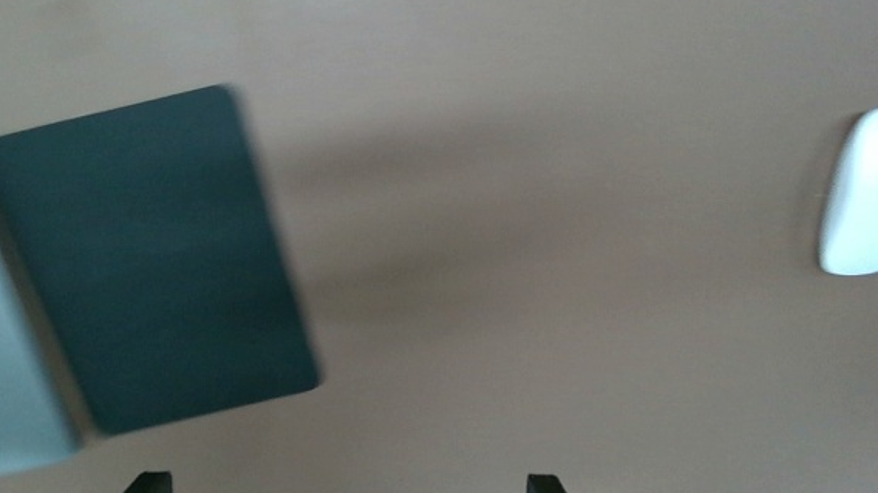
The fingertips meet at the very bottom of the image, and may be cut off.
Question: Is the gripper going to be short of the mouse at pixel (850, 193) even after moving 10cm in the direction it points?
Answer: yes

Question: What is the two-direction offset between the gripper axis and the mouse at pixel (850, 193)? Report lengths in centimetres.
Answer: The gripper should go 31.1cm to the right and 8.6cm up.

